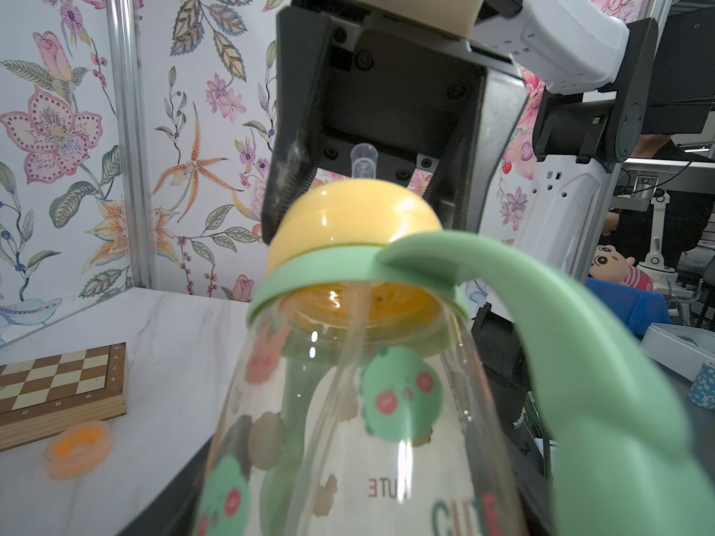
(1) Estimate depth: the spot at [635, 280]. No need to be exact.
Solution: approximately 79 cm
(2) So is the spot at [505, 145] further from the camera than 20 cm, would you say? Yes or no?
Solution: no
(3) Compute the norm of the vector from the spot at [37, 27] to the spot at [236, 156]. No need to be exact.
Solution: approximately 35 cm
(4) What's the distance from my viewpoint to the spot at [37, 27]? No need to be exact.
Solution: approximately 50 cm
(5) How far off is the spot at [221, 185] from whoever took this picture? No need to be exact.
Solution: approximately 70 cm
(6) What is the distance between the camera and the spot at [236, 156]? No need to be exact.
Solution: approximately 68 cm
